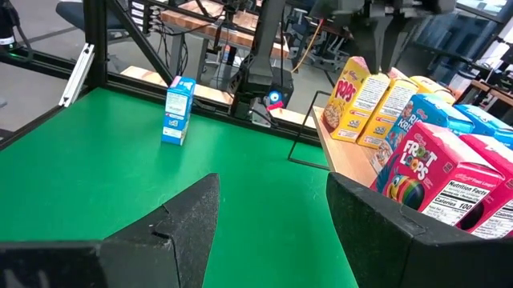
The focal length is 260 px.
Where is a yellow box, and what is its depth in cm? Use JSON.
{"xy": [403, 88], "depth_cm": 39.1}
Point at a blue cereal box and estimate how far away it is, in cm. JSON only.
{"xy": [180, 91], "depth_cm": 48.0}
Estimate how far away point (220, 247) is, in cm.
38.2
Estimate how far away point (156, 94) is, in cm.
66.9
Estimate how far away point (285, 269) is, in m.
0.38
